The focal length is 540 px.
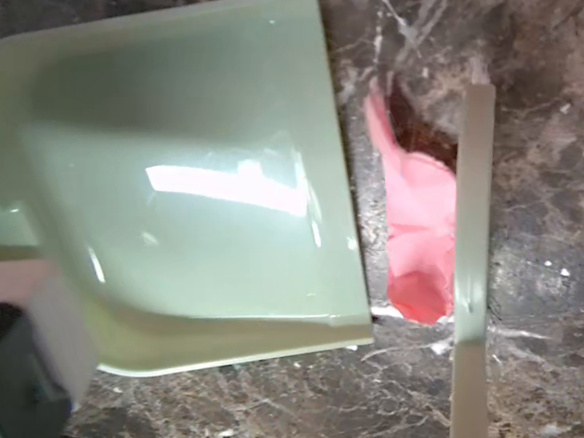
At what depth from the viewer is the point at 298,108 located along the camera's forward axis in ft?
0.714

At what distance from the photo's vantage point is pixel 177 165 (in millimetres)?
243

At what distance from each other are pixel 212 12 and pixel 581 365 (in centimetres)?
19.6

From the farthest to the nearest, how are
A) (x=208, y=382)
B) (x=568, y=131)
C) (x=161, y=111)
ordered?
(x=208, y=382) → (x=161, y=111) → (x=568, y=131)

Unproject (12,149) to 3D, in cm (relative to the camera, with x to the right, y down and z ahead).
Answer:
(-9.2, -2.2, 23.4)

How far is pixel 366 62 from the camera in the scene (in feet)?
0.663

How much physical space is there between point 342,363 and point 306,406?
3.1 cm

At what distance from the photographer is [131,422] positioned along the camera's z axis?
30.8cm

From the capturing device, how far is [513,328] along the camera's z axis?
215 millimetres

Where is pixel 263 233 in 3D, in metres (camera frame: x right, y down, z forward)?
(-0.009, 0.007, 0.241)

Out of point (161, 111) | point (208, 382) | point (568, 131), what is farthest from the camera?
point (208, 382)

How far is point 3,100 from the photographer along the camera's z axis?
0.761 ft

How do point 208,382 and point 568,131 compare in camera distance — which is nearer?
point 568,131

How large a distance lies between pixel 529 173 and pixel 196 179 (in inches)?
5.26

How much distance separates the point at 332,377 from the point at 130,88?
0.455ft

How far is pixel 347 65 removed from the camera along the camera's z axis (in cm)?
20.5

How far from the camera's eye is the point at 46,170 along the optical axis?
246 mm

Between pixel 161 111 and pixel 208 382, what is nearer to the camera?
pixel 161 111

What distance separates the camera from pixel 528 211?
19.6 centimetres

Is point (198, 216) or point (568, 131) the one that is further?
point (198, 216)

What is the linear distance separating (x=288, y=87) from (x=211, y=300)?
0.323 feet

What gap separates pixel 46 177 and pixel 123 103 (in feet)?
0.131

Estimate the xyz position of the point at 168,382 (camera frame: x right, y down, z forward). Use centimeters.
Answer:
(-5.5, 7.5, 29.0)
